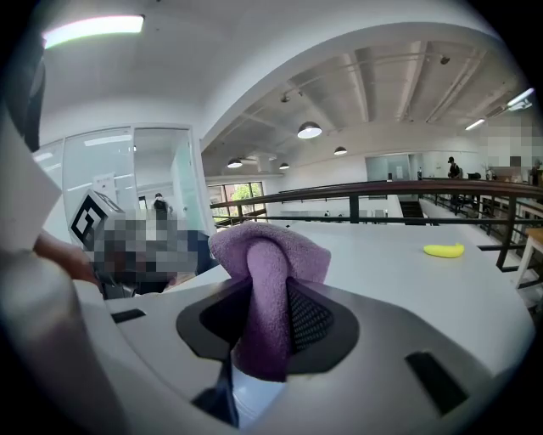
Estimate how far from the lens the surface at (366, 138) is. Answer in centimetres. Roughly 444.5 centimetres
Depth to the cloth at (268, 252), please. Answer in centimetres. Roughly 9.9 centimetres
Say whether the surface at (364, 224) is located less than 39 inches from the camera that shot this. Yep
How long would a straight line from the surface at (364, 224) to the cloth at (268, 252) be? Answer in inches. Roughly 31.7 inches
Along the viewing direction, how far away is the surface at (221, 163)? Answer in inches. Roughly 200.7 inches
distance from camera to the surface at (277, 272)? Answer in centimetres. Roughly 9.4 centimetres
